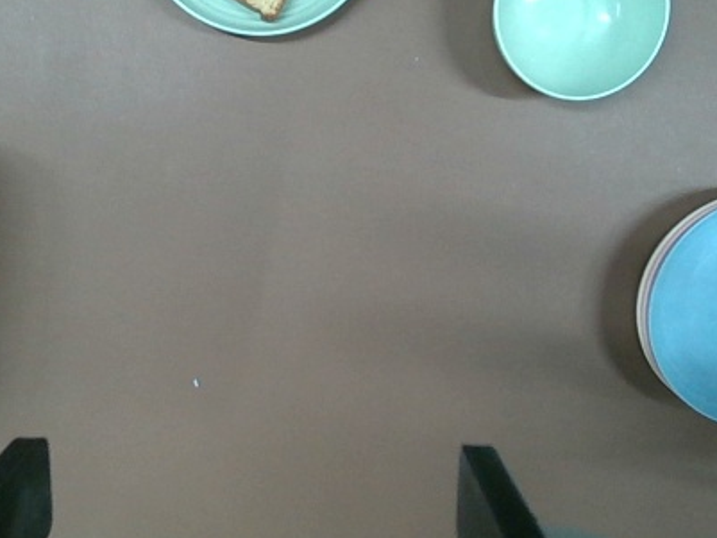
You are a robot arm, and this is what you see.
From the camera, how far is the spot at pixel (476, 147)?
59.2 cm.
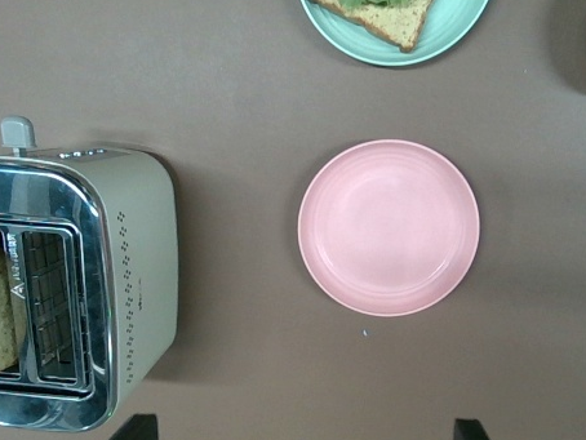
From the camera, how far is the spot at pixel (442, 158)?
52.1 cm.
